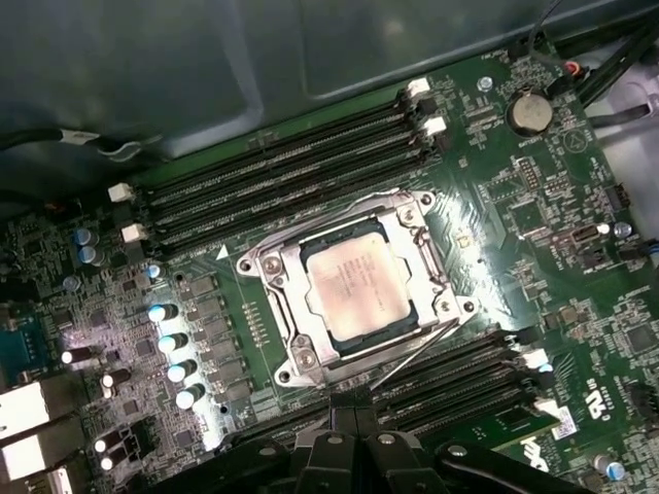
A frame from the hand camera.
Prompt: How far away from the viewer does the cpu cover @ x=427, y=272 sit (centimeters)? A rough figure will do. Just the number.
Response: 19

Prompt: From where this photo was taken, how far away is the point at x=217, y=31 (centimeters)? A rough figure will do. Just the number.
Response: 13

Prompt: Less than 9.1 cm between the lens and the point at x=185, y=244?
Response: no

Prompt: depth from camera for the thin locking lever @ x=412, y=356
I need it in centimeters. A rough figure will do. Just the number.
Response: 19

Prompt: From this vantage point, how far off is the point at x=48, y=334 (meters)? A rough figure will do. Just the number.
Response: 0.19

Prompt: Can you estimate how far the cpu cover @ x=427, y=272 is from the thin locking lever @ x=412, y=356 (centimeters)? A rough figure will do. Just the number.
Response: 4

